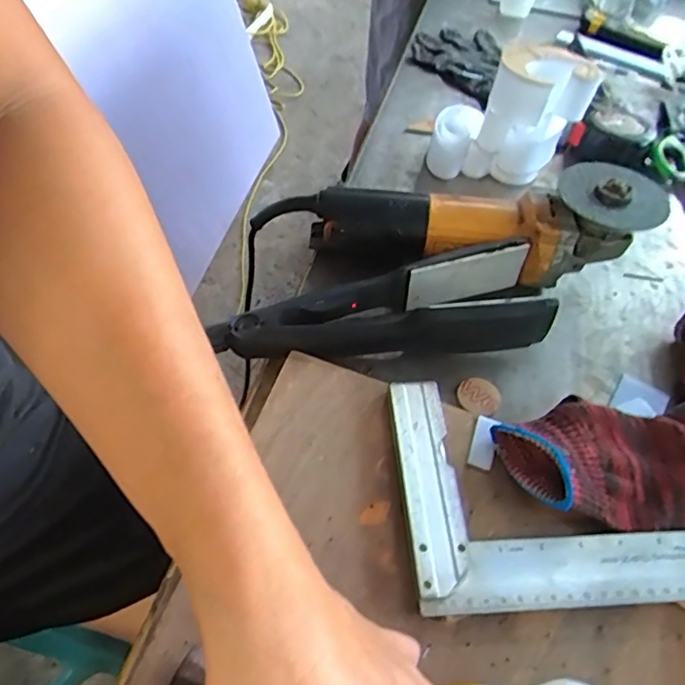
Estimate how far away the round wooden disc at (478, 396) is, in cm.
44.5
